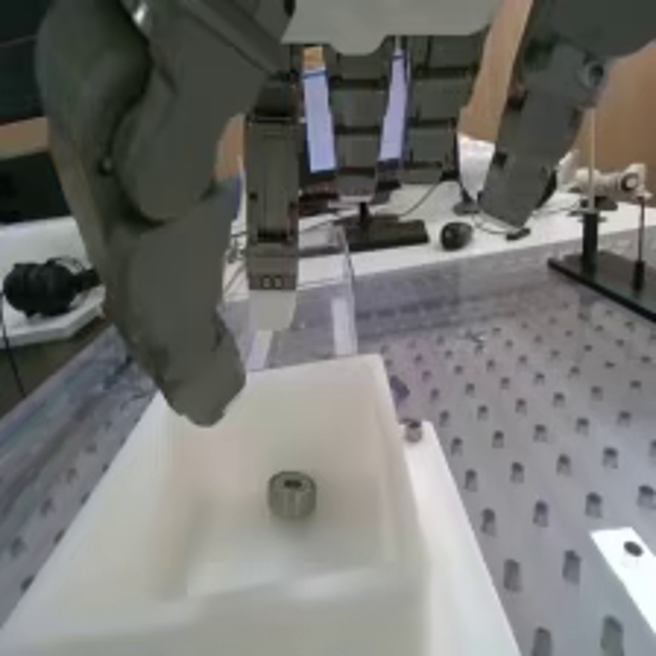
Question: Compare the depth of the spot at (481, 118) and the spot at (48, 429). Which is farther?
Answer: The spot at (481, 118).

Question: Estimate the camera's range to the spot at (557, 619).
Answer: Around 14.4 centimeters.

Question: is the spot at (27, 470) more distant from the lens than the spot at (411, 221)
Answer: Nope.

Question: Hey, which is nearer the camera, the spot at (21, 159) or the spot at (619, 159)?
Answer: The spot at (21, 159).

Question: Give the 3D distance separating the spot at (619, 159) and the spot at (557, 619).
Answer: Around 321.2 centimeters.

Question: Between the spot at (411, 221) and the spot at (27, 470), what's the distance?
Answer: Around 92.7 centimeters.

